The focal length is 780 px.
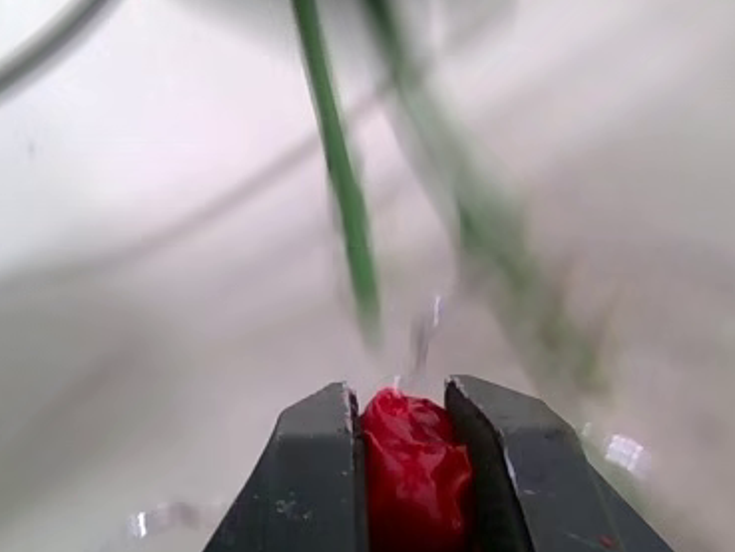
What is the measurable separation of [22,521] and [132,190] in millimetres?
123

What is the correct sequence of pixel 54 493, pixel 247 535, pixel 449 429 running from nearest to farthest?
1. pixel 247 535
2. pixel 449 429
3. pixel 54 493

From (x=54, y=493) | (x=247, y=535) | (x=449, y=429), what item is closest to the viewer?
(x=247, y=535)

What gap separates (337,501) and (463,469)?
0.018 meters

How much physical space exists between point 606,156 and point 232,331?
126mm

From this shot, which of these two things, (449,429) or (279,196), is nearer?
(449,429)

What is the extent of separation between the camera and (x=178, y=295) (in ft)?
0.851

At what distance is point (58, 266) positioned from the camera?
0.922 ft

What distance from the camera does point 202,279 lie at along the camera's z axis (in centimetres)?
26.0

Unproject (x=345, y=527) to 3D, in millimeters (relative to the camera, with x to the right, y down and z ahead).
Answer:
(-2, 21, 64)

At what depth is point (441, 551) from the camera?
74 mm

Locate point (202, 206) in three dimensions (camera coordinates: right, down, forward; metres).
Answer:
(-0.058, -0.024, 0.276)

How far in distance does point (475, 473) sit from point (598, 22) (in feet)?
0.741

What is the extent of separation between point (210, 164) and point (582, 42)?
0.133m

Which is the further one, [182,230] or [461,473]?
[182,230]

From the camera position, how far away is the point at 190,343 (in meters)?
0.248

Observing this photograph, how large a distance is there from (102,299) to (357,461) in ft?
0.704

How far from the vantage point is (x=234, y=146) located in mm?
285

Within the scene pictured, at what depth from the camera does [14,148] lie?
12.53 inches

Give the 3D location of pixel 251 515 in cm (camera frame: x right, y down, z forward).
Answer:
(-1.0, 2.1, 6.6)

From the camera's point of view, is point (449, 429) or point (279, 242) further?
point (279, 242)

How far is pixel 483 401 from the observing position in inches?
3.23

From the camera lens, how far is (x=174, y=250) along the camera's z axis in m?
0.269
